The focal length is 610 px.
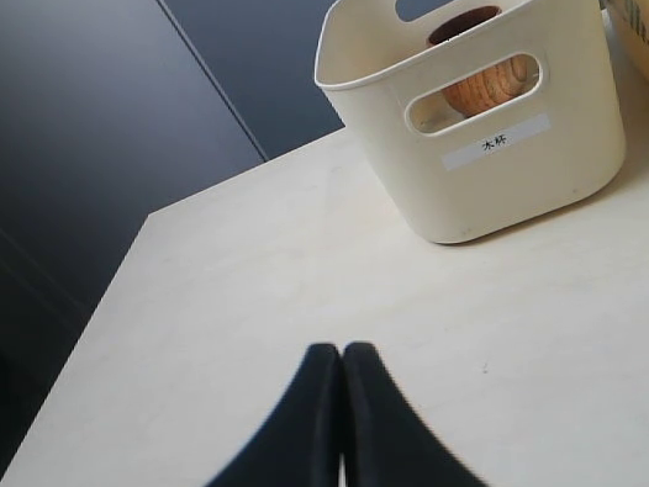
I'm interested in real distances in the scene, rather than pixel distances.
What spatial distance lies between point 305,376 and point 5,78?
1251 mm

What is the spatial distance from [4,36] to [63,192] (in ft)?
1.110

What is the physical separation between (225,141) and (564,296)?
0.857 m

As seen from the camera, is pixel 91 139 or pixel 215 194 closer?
pixel 215 194

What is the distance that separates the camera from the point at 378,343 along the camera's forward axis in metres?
0.424

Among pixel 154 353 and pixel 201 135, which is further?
pixel 201 135

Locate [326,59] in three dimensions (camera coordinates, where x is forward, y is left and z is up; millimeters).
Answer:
(461, -1, 141)

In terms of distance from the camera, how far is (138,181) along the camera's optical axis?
1275 mm

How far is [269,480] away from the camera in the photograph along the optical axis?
0.237ft

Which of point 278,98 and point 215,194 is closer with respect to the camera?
point 215,194

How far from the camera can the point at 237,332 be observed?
0.510m

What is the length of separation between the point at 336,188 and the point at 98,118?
76.0cm

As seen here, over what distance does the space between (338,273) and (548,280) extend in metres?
0.177

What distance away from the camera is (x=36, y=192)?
131.7 cm

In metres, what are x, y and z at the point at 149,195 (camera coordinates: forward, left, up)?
(1.291, 0.369, 0.102)

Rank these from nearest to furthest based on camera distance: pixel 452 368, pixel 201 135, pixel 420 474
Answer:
pixel 420 474
pixel 452 368
pixel 201 135

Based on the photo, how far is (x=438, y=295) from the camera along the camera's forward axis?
425mm

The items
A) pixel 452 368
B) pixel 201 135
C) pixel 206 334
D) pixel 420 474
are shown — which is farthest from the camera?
pixel 201 135

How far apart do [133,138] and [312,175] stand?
66.4 cm

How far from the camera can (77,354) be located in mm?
618

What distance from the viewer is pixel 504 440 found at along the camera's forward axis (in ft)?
1.044

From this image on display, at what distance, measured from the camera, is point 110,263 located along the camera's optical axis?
1.424m

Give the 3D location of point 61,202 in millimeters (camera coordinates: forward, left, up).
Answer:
(1329, 569, 89)
